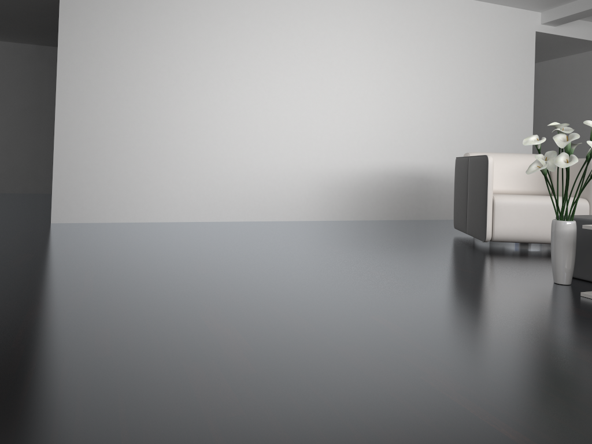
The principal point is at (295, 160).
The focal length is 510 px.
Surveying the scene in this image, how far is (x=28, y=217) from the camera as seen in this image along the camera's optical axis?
15.1ft

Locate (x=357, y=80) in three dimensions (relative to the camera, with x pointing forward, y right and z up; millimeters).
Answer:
(5256, 636, 829)

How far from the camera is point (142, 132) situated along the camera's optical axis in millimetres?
4478

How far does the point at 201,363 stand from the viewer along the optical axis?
1354mm

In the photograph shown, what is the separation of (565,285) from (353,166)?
2.92m

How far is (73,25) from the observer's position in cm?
428

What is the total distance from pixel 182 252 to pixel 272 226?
1.50 meters

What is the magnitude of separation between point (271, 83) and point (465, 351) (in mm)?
3722

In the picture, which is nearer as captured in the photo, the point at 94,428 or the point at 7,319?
the point at 94,428

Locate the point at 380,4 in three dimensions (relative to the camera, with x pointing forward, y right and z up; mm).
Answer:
(5353, 885, 1640)

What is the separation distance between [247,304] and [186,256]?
1.06 m

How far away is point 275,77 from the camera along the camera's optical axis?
4930 millimetres

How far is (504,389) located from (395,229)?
11.0ft

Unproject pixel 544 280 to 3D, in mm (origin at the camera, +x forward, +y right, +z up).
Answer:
(2560, 1251, -602)

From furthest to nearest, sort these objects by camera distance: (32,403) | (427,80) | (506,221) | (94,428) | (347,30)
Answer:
(427,80)
(347,30)
(506,221)
(32,403)
(94,428)

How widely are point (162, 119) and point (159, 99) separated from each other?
18 centimetres

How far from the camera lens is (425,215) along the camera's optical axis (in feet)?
18.3

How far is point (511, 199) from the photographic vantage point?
3521 mm

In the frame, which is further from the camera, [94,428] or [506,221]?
[506,221]

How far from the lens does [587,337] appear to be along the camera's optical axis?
1674mm

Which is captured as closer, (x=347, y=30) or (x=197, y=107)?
(x=197, y=107)

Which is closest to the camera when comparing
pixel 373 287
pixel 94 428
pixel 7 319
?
pixel 94 428

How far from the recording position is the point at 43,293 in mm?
1999
